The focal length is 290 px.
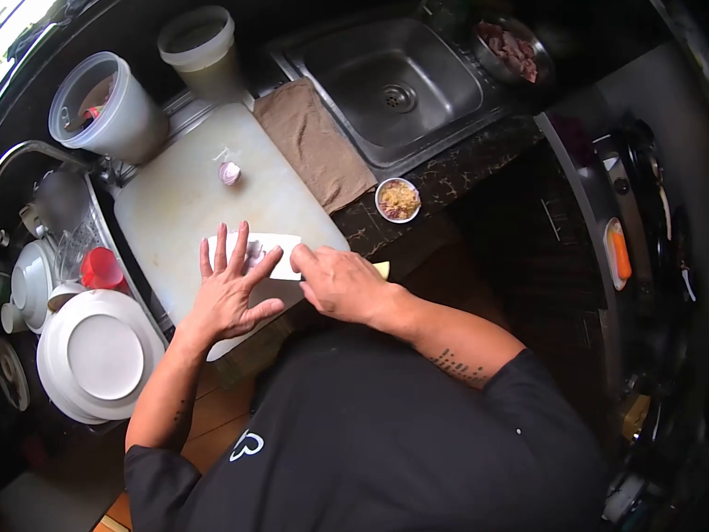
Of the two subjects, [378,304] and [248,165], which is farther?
[248,165]

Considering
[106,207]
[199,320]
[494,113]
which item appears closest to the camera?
[199,320]

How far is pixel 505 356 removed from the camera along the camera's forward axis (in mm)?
303

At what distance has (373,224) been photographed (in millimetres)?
530

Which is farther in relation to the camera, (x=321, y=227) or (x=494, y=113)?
(x=494, y=113)

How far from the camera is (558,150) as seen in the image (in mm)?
579

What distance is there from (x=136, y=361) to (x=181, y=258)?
205mm

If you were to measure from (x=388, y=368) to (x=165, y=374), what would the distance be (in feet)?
0.94

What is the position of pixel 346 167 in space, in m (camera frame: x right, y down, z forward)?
(-0.013, -0.182, 0.511)

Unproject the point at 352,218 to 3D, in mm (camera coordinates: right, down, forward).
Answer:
(-3, -87, 520)

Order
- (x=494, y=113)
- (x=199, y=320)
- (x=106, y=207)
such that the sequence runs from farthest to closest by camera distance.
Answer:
1. (x=494, y=113)
2. (x=106, y=207)
3. (x=199, y=320)

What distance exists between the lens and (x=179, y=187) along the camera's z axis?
1.466ft

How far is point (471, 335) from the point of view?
32.1cm

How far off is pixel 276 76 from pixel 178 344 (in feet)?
1.76

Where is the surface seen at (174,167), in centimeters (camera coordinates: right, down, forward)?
(-34.3, -19.3, 44.9)

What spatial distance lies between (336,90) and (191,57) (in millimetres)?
413

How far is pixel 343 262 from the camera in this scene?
346 millimetres

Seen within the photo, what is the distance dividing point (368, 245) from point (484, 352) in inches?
11.32

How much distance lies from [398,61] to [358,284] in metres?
0.72

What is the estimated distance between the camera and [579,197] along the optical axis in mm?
584

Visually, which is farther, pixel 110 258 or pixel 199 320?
pixel 110 258

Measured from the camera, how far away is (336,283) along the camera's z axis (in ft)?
1.09

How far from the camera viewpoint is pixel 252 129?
1.524 feet
